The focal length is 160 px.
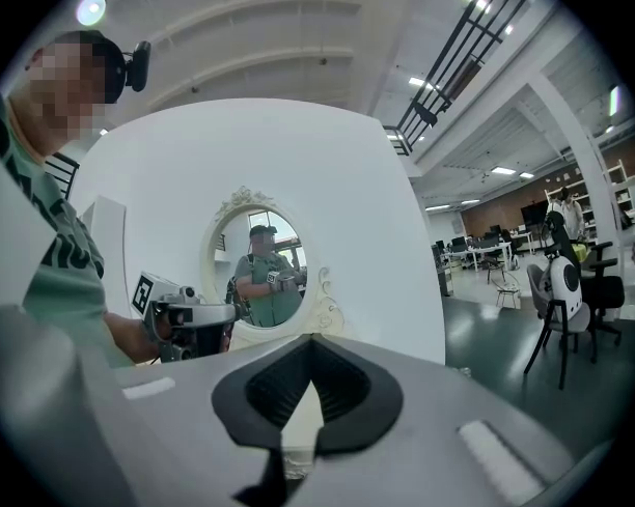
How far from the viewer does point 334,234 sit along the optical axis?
2.232 ft

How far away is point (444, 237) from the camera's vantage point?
448.2 centimetres

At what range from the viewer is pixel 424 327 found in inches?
26.57

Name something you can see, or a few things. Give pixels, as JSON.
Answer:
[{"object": "mirror", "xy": [267, 266]}]

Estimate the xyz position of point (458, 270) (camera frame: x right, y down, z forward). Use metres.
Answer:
(4.353, 0.495, 3.936)

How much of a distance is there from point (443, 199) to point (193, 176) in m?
5.716

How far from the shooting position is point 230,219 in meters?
0.683

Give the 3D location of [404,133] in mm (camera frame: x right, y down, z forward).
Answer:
(1814, -2504, 2583)

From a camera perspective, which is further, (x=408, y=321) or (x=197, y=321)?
(x=408, y=321)

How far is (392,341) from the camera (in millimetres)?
646

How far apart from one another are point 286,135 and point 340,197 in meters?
0.478

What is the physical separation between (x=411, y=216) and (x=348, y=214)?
353mm

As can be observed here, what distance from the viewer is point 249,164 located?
692mm

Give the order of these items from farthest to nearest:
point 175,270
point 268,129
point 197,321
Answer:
point 268,129 → point 175,270 → point 197,321

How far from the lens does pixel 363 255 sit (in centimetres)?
68.3

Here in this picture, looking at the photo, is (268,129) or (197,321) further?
(268,129)

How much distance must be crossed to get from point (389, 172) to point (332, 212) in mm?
423

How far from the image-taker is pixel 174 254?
59.6 centimetres
